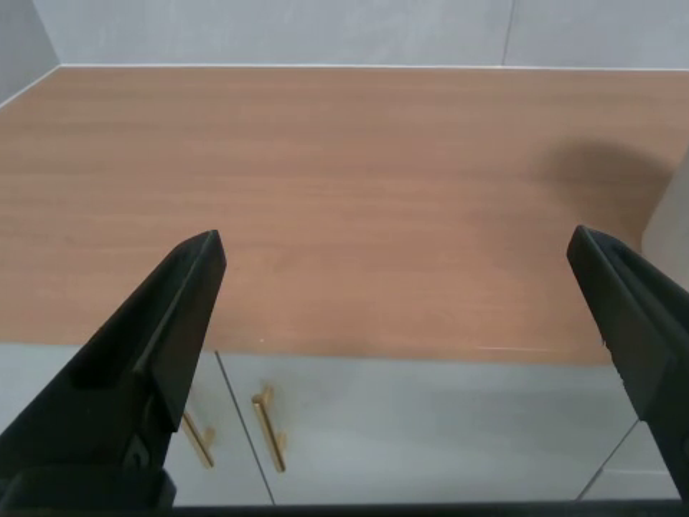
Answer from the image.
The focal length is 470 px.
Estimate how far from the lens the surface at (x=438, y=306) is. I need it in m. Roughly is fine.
approx. 0.39 m
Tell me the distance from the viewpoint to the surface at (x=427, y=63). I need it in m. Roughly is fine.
approx. 0.82 m
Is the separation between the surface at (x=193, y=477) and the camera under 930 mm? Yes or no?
yes
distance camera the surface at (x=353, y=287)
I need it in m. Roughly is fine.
approx. 0.41 m
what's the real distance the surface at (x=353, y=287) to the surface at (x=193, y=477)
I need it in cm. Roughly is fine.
approx. 39 cm
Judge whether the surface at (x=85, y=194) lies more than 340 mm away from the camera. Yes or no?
yes
